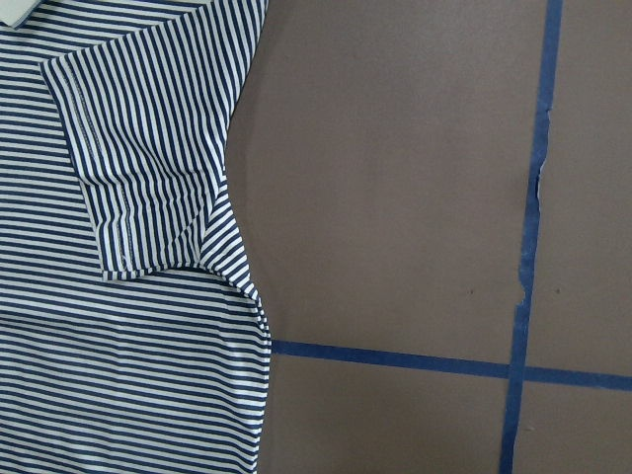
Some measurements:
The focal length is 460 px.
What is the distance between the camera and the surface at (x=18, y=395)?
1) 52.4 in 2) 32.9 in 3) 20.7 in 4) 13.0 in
4
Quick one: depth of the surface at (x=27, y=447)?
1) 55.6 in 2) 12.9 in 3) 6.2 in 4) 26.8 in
2
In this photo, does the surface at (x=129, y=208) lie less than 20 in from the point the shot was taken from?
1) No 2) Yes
2
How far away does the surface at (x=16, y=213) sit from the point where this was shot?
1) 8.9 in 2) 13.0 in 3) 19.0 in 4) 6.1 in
2
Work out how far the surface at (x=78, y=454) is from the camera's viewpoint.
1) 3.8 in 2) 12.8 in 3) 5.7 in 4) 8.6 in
2
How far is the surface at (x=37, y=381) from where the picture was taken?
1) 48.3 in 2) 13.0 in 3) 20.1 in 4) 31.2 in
2
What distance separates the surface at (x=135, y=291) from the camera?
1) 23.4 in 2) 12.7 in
2
